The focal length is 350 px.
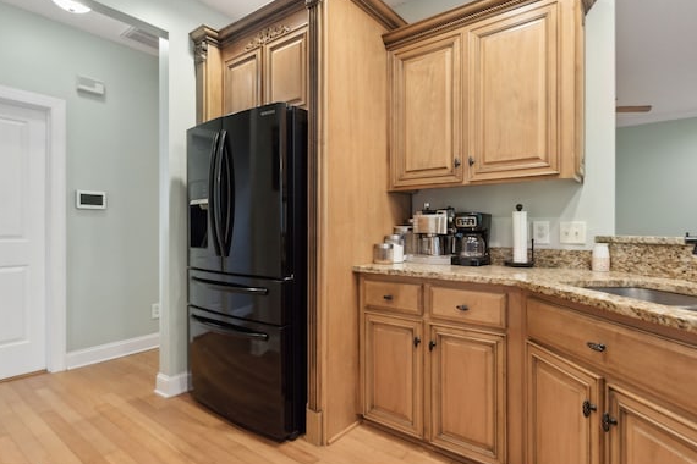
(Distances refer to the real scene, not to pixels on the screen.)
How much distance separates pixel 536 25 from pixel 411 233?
1.26 metres

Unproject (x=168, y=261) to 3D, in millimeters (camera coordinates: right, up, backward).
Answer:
(-1217, -204, -2467)

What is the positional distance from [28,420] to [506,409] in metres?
2.65

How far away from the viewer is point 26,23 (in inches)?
112

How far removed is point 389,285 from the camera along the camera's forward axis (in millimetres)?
1865

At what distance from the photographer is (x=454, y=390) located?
1654mm

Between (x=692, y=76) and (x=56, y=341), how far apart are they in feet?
20.2

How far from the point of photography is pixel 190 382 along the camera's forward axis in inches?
99.3

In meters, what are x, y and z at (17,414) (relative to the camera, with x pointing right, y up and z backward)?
(-1.98, -1.10, -2.23)

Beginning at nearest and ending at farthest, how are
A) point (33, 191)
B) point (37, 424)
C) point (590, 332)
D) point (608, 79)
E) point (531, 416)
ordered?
point (590, 332), point (531, 416), point (608, 79), point (37, 424), point (33, 191)

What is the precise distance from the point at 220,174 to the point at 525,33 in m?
1.76

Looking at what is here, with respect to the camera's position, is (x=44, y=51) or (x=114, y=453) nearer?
(x=114, y=453)

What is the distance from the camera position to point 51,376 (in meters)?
2.82

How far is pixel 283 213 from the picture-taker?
71.6 inches

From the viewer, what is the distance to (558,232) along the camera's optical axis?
1.90 meters

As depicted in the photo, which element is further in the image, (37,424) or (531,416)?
(37,424)

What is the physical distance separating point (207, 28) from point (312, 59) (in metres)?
1.08

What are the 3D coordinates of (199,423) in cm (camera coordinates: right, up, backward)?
(-86, -111, -209)

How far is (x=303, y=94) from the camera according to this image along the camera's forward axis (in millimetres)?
2055

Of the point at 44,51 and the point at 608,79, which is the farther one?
the point at 44,51

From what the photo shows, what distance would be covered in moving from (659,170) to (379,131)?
3914 mm

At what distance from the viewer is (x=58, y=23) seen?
2981 mm

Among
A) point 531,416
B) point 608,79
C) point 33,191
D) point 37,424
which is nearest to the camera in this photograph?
point 531,416
